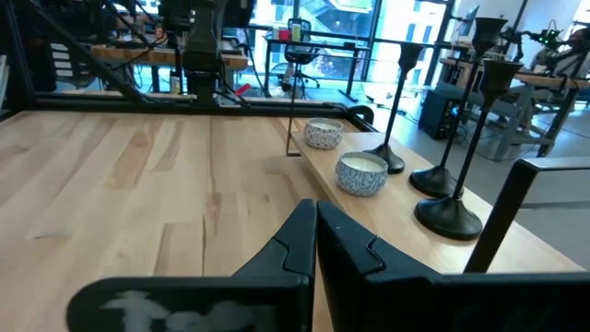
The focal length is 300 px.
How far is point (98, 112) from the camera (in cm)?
65.9
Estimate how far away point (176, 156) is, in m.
0.504
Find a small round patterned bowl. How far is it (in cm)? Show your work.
Location: (324, 129)
Endpoints: (304, 131), (341, 136)
Span in pixels = √((341 − 304)² + (136 − 131)²) = 37 px
Actual span ≈ 5.9 cm
Depth = focal length × actual span ÷ span in pixels = 300 × 5.9 ÷ 37 = 47.8 cm
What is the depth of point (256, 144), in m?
0.588
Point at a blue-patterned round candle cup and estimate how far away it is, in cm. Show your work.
Location: (361, 169)
Endpoints: (337, 168), (385, 180)
Span in pixels = √((385 − 337)² + (180 − 168)²) = 49 px
Actual span ≈ 5.7 cm
Depth = focal length × actual span ÷ span in pixels = 300 × 5.7 ÷ 49 = 34.9 cm
